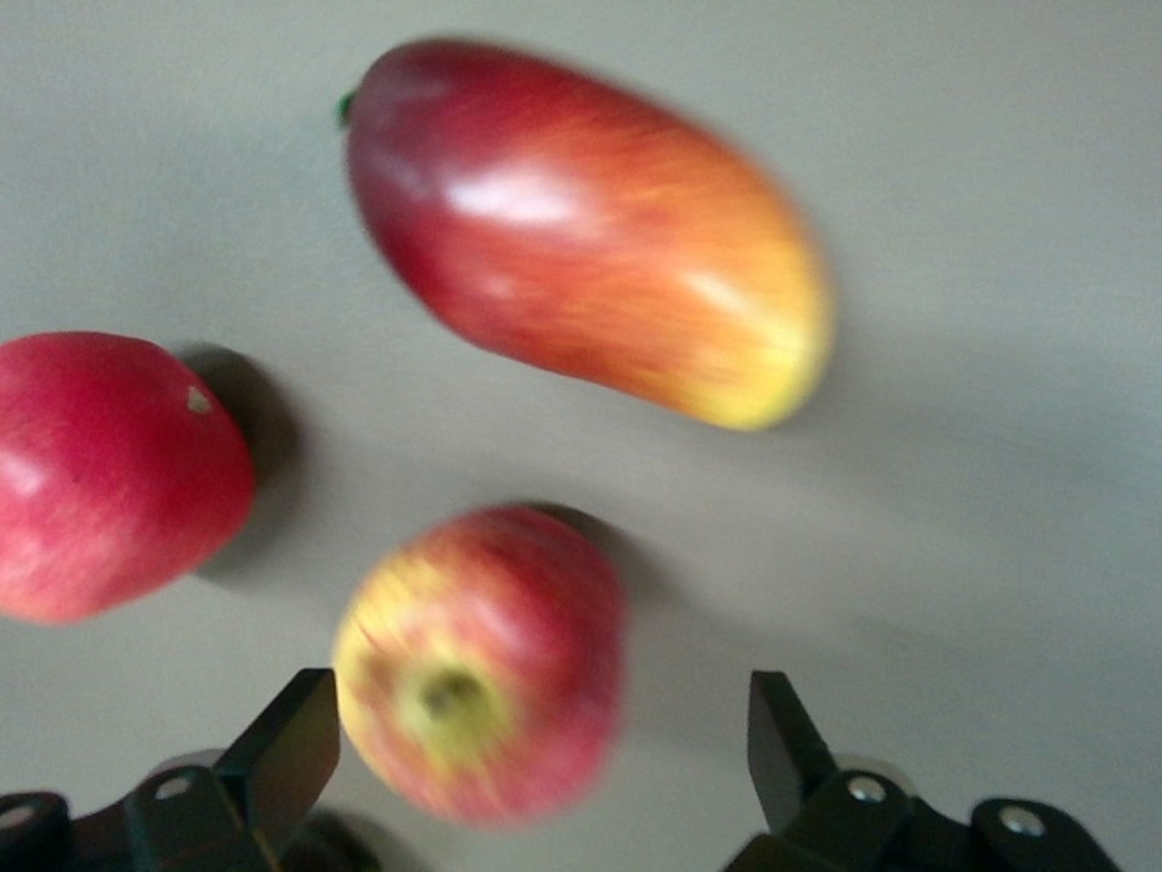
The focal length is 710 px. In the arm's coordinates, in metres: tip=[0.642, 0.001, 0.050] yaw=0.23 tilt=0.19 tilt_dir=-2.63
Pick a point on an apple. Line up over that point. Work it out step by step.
Apple: at (482, 665)
Where the gripper would land: (542, 710)
Gap right in the picture ≈ -0.011 m
Gap up in the picture ≈ 0.015 m
Picture right, in the arm's axes = (cos(yaw), sin(yaw)) = (cos(0.23), sin(0.23)) = (0.974, 0.228)
Picture up, in the arm's axes = (-sin(yaw), cos(yaw)) = (-0.228, 0.974)
Move = gap right × picture right + gap up × picture up = -0.011 × (0.974, 0.228) + 0.015 × (-0.228, 0.974) = (-0.014, 0.012) m
Target = tip + move = (0.642, 0.001) + (-0.014, 0.012) = (0.628, 0.013) m
Distance to move = √((-0.014)² + 0.012²) = 0.018 m
Lined up to begin with (within 0.02 m)? 0.018 < 0.02, so yes
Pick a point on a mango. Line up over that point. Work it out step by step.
Mango: at (585, 226)
Where the gripper would land: (542, 710)
Gap right in the picture ≈ 0.013 m
Gap up in the picture ≈ 0.108 m
Picture right, in the arm's axes = (cos(yaw), sin(yaw)) = (cos(0.23), sin(0.23)) = (0.974, 0.228)
Picture up, in the arm's axes = (-sin(yaw), cos(yaw)) = (-0.228, 0.974)
Move = gap right × picture right + gap up × picture up = 0.013 × (0.974, 0.228) + 0.108 × (-0.228, 0.974) = (-0.012, 0.108) m
Target = tip + move = (0.642, 0.001) + (-0.012, 0.108) = (0.630, 0.109) m
Distance to move = √((-0.012)² + 0.108²) = 0.109 m
Lined up to begin with (within 0.02 m)? 0.109 ≥ 0.02, so no
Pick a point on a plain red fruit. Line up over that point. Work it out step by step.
Plain red fruit: at (104, 471)
Where the gripper would land: (542, 710)
Gap right in the picture ≈ -0.105 m
Gap up in the picture ≈ 0.055 m
Picture right, in the arm's axes = (cos(yaw), sin(yaw)) = (cos(0.23), sin(0.23)) = (0.974, 0.228)
Picture up, in the arm's axes = (-sin(yaw), cos(yaw)) = (-0.228, 0.974)
Move = gap right × picture right + gap up × picture up = -0.105 × (0.974, 0.228) + 0.055 × (-0.228, 0.974) = (-0.115, 0.030) m
Target = tip + move = (0.642, 0.001) + (-0.115, 0.030) = (0.527, 0.031) m
Distance to move = √((-0.115)² + 0.030²) = 0.119 m
Lined up to begin with (within 0.02 m)? 0.119 ≥ 0.02, so no
